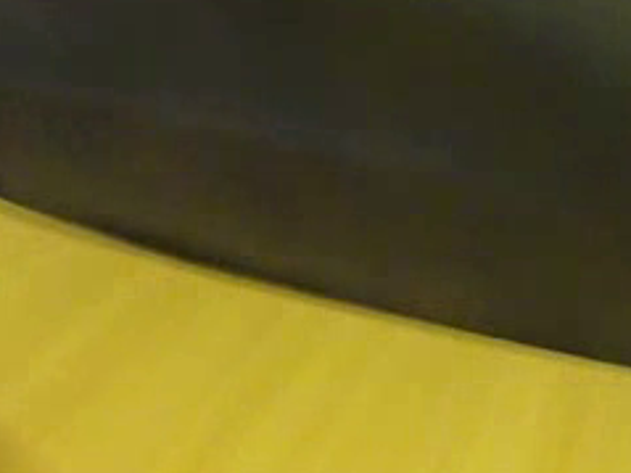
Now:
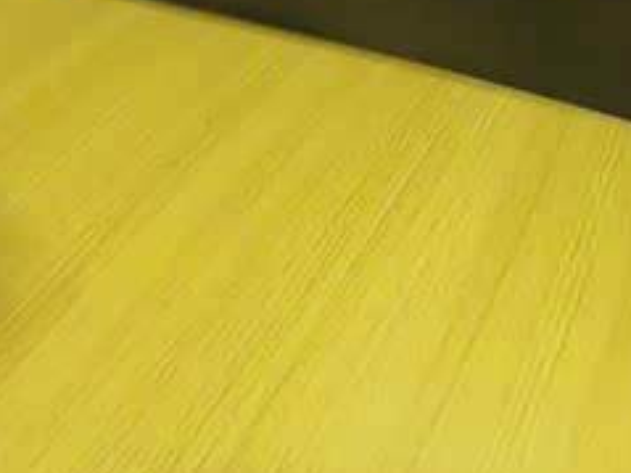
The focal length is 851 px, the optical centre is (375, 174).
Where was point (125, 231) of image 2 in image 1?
out of view
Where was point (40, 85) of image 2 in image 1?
[73, 355]
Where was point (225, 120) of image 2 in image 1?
[263, 392]
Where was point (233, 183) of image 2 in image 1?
[279, 463]
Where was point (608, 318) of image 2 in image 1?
out of view
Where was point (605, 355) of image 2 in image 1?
out of view
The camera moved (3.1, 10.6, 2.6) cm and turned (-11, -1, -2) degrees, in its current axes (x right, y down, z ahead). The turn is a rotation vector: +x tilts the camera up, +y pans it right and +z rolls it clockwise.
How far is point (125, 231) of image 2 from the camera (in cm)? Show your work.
Same point in image 1: out of view, so can't triangulate
Estimated depth ≈ 52.0 cm
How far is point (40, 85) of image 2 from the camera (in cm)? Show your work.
Same point in image 1: (73, 355)
Lens distortion: too large to triangulate
Estimated depth ≈ 64.5 cm
